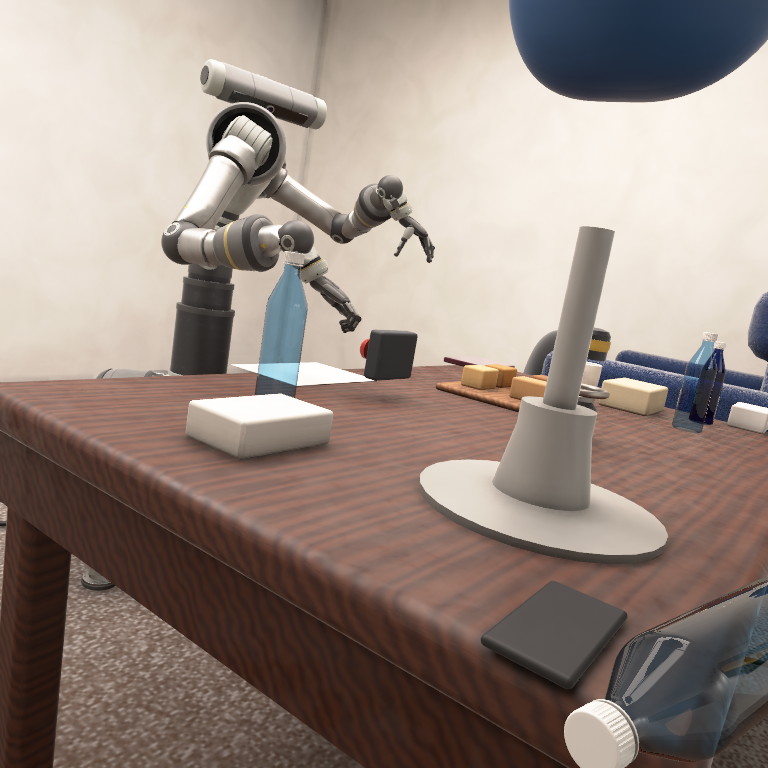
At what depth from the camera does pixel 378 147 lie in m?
4.712

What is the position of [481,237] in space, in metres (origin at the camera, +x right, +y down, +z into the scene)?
(0.653, -0.982, 4.254)

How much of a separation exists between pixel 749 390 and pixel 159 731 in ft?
7.034

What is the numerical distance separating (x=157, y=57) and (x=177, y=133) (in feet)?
1.473

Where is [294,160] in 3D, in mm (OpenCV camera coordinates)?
(-712, -1778, 5051)

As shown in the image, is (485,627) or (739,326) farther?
(739,326)

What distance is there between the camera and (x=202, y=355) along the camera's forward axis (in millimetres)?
1778

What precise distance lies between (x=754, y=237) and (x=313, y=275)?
298.0 cm

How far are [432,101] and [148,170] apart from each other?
1977 millimetres

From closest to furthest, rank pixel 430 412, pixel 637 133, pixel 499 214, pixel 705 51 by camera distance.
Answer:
pixel 705 51
pixel 430 412
pixel 637 133
pixel 499 214

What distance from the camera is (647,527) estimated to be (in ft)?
2.431

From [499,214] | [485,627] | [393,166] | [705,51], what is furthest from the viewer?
[393,166]

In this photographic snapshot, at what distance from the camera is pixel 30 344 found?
3740 millimetres

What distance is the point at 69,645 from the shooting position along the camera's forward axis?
1493 millimetres

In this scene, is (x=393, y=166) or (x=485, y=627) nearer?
(x=485, y=627)

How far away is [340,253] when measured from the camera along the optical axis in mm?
4966

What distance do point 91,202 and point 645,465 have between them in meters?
3.730

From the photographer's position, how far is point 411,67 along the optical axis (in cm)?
451.6

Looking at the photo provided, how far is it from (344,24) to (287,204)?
11.773ft

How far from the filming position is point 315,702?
0.583 metres

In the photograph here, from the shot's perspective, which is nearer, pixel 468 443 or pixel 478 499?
pixel 478 499

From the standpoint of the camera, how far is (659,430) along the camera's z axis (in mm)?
1479

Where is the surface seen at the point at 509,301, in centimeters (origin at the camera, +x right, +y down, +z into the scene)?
(82.2, -54.0, 415.6)
